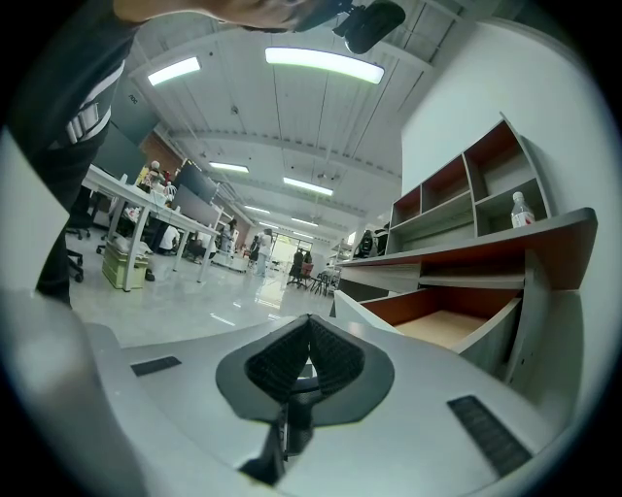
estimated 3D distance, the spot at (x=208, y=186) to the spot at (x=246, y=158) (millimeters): 2744
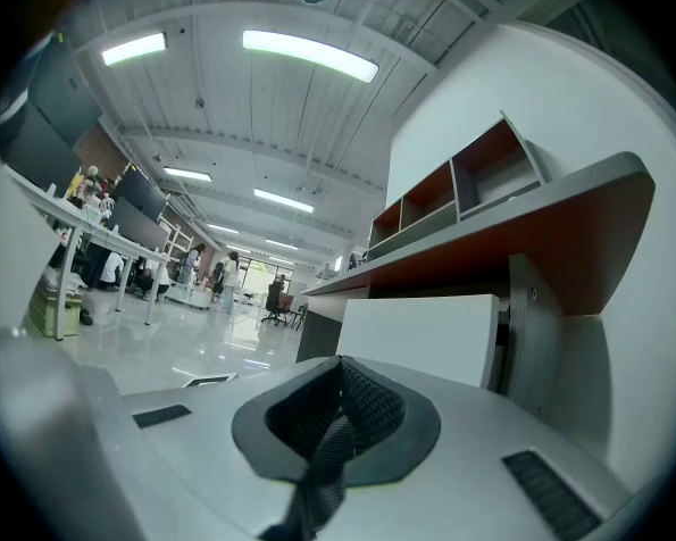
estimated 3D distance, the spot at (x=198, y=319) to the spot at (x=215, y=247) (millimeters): 3106
